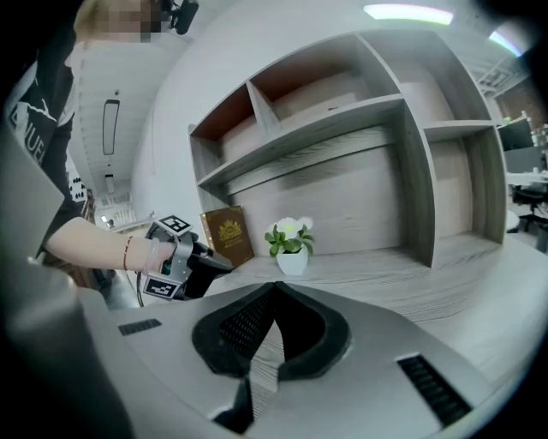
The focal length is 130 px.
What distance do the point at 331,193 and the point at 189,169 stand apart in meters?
0.772

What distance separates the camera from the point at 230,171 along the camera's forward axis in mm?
386

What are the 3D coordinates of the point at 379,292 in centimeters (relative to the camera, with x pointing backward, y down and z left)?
(-17.4, 13.1, -18.8)

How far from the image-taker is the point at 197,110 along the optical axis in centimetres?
54.9

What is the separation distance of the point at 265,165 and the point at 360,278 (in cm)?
41.2

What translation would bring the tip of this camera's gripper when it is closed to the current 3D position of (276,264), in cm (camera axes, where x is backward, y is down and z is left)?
(-30.6, 9.5, -1.6)

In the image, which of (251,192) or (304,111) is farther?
(251,192)

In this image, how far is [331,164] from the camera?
1.070ft

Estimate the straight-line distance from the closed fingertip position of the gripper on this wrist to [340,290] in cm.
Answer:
19.9

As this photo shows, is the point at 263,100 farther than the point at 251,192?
No

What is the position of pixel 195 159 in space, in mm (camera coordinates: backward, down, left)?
(-422, -226, 298)

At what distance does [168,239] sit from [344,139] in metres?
0.462

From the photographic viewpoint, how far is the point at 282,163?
38.0cm

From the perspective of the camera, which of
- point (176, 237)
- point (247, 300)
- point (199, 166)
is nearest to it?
point (247, 300)

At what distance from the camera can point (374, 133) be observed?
0.242 meters

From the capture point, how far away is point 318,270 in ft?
1.032

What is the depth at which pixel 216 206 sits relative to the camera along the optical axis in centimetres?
48.2

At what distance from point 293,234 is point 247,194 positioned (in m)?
0.276

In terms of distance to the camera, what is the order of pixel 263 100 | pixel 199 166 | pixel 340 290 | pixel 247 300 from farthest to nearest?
pixel 199 166, pixel 263 100, pixel 340 290, pixel 247 300

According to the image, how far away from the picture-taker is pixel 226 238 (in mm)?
439

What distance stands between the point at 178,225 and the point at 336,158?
0.417 metres

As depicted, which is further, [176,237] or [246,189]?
[246,189]

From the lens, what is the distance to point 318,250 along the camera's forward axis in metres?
0.403

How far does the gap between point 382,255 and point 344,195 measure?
0.194 metres

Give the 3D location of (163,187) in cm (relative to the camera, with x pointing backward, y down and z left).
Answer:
(-92.5, -28.4, 97.3)

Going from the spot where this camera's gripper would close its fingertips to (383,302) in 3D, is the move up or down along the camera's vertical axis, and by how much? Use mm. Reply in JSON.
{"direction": "down", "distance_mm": 83}

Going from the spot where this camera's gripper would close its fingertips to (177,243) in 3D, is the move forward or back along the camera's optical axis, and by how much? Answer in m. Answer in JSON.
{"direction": "forward", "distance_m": 0.088}
